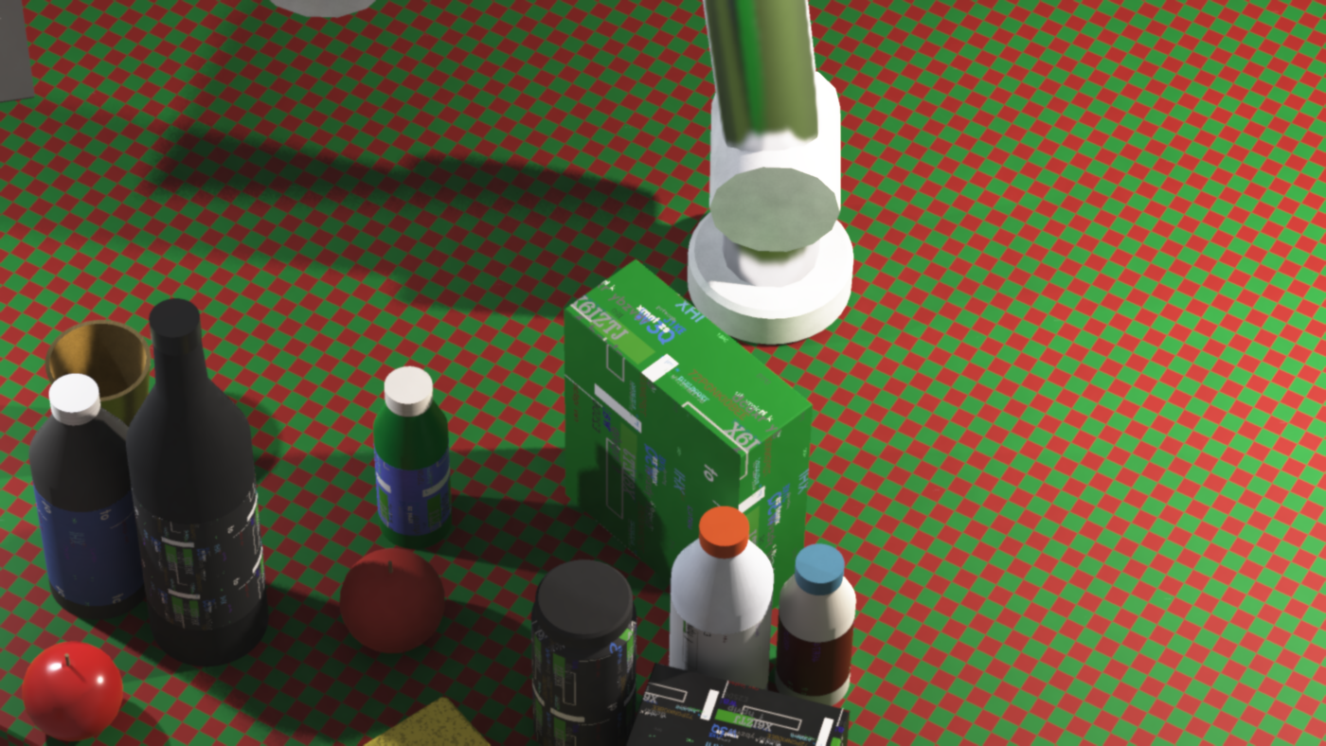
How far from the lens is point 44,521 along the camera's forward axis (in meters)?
2.75

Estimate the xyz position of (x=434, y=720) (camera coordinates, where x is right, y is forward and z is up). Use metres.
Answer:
(-0.141, 2.719, -0.215)

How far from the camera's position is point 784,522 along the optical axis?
2.76m

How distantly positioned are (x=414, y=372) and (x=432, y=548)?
0.474ft

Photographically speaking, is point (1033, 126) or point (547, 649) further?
point (1033, 126)

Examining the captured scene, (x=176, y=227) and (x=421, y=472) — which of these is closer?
(x=421, y=472)

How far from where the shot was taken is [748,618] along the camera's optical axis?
2.68m

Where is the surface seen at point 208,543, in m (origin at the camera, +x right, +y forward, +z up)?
(-0.278, 2.693, -0.105)

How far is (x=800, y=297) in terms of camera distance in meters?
2.94

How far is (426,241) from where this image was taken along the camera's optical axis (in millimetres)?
3018

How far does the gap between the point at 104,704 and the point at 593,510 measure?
351mm

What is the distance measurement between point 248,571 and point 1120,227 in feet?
2.24

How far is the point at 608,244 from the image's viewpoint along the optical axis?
301.8cm

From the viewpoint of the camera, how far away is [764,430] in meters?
2.67

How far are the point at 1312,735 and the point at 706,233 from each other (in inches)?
21.30

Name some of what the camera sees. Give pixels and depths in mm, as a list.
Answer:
- jar [583, 656]: 2650 mm
- box [678, 426]: 2702 mm

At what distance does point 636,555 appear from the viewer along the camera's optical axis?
2.85m

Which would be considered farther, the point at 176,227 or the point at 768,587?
the point at 176,227
